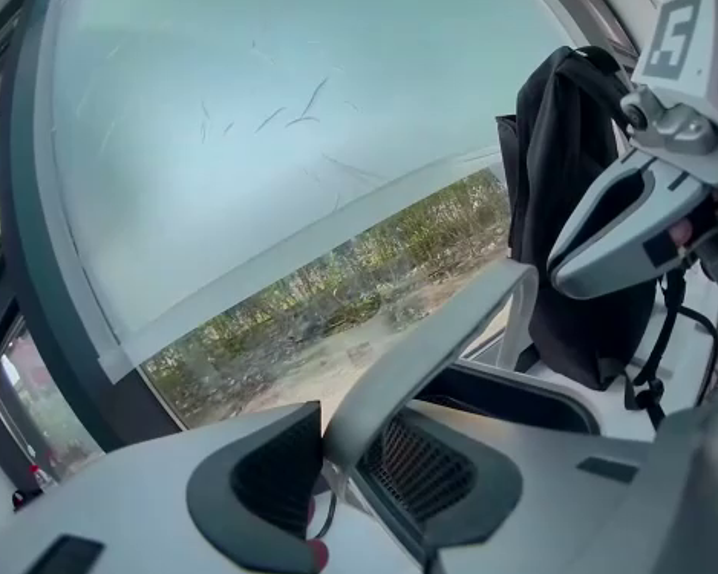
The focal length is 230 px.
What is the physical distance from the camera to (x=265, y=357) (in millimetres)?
428

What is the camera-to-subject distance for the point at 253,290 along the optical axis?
0.329m

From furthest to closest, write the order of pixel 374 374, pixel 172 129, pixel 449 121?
pixel 449 121 > pixel 172 129 > pixel 374 374

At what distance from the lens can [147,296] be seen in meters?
0.292

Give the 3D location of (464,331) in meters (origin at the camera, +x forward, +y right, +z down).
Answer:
(0.108, 0.052, 0.022)

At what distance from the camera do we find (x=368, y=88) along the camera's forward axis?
316 mm

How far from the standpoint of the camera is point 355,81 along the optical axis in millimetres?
311

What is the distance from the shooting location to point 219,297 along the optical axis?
0.319 metres

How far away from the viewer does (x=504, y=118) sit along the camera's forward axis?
302 millimetres

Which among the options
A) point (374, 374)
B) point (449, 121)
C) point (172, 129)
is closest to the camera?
point (374, 374)

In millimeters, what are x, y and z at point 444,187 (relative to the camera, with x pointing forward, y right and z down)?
(370, 149, -172)

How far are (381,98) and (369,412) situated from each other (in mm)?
439

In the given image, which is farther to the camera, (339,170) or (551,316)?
(339,170)

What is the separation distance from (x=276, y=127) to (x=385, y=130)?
17.3 centimetres

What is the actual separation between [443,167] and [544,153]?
18.8 centimetres

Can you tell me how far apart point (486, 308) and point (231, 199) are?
13.73 inches

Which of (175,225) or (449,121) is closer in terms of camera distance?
(175,225)

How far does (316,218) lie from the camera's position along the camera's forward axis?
333 mm

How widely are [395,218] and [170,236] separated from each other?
14.22 inches

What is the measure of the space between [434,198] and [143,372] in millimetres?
605

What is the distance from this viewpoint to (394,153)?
13.47 inches

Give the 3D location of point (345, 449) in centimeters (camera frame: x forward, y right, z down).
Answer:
(8.3, -0.5, 6.6)
